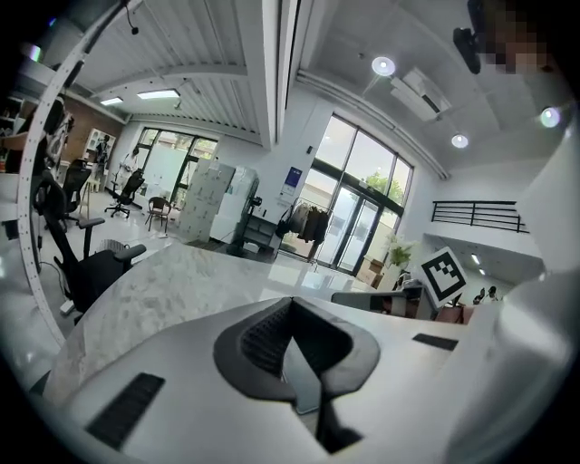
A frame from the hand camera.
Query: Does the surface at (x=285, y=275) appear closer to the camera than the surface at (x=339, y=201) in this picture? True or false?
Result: true
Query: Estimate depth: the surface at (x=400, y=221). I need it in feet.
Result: approximately 13.2 feet
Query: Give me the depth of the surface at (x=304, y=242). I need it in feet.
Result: approximately 12.4 feet
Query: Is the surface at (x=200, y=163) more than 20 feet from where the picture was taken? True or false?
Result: false
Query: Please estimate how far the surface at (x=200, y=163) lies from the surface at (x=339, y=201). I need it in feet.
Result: approximately 11.9 feet
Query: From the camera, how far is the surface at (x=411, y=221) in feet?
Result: approximately 12.6 feet
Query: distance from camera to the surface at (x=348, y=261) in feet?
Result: approximately 13.1 feet
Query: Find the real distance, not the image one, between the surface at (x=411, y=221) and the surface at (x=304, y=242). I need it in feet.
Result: approximately 12.7 feet
